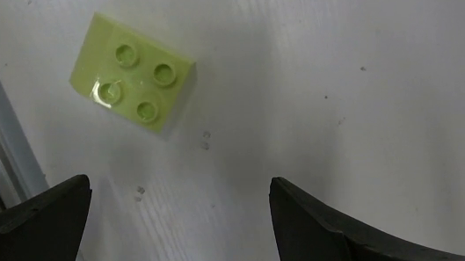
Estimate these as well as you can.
Side to side, the width of the lime green lego is about 0.03 m.
End to end, the lime green lego spans about 0.04 m.
